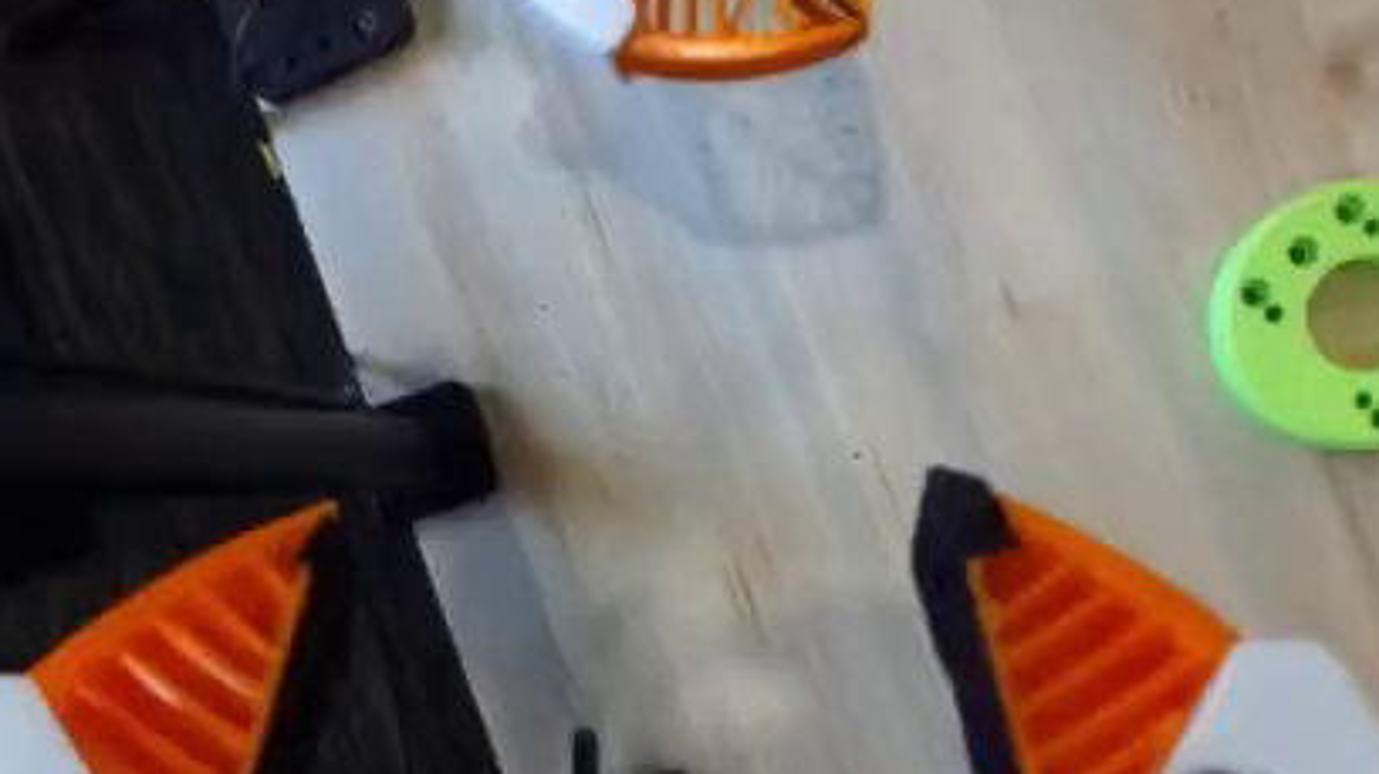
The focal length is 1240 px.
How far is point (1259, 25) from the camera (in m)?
0.419
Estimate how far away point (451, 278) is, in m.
0.478
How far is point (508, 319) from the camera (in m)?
0.473
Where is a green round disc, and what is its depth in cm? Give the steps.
Location: (1363, 312)
Endpoints: (1362, 180), (1362, 447)
Span in the image = 447 - 180 = 267 px
Real span ≈ 8.6 cm
Depth = focal length · real span / span in the image = 1240 · 8.6 / 267 = 39.9 cm
